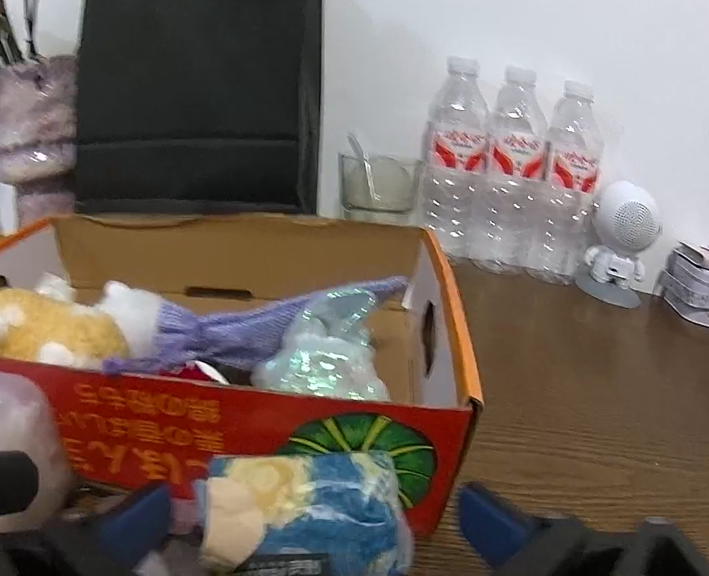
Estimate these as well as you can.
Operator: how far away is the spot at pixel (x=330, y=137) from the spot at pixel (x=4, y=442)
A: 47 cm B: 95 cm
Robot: A
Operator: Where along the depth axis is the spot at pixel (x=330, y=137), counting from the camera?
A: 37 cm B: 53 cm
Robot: B
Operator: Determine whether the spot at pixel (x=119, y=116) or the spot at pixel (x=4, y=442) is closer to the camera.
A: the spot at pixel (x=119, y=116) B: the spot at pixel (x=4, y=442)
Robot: B
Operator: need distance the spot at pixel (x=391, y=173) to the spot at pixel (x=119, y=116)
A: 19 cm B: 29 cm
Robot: B
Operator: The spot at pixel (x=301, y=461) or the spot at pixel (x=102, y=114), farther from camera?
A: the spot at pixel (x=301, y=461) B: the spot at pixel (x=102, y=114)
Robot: B
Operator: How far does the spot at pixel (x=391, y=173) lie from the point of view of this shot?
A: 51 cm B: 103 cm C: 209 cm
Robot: A
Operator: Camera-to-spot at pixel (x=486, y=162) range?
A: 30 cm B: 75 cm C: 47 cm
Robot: C
